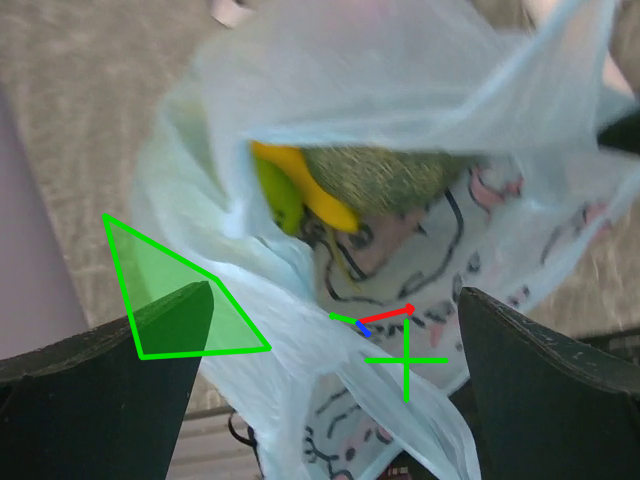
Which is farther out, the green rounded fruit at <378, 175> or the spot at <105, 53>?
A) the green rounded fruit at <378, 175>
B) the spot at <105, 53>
B

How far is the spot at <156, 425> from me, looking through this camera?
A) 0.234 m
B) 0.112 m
B

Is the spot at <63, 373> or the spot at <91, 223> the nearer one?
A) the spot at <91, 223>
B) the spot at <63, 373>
B

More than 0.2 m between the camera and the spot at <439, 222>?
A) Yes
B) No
A

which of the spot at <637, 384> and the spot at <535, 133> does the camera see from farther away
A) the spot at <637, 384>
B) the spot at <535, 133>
B

